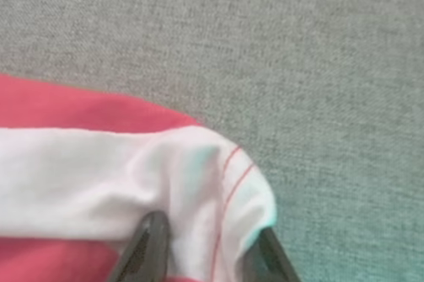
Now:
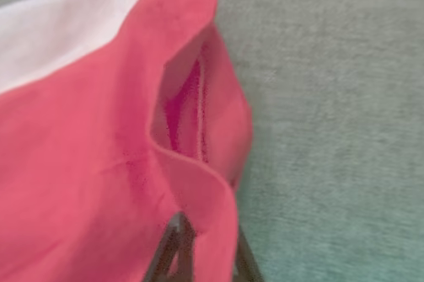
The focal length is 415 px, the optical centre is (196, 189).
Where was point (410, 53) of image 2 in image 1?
out of view
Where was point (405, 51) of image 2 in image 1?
out of view
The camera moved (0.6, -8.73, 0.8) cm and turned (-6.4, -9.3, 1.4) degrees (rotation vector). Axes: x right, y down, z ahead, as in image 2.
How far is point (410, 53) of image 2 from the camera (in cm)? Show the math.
Same point in image 1: out of view, so can't triangulate
Depth by eye ≈ 12.4 cm
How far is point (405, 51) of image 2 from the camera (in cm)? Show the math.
Same point in image 1: out of view, so can't triangulate
Depth by eye ≈ 12.5 cm
